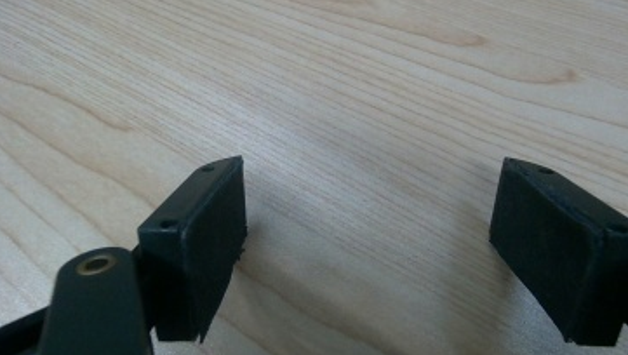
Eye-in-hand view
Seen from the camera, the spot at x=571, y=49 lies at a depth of 13.3 centimetres.
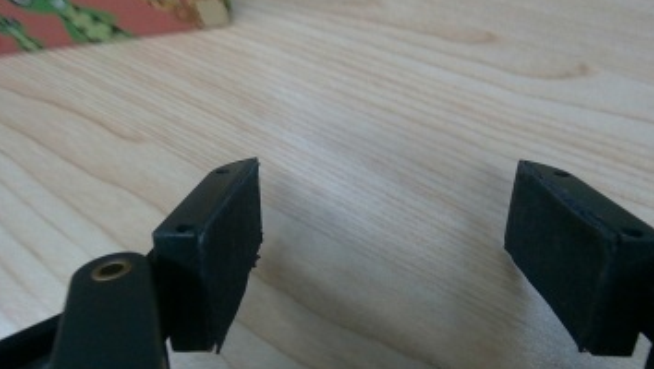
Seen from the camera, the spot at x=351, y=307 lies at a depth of 10.4 centimetres.
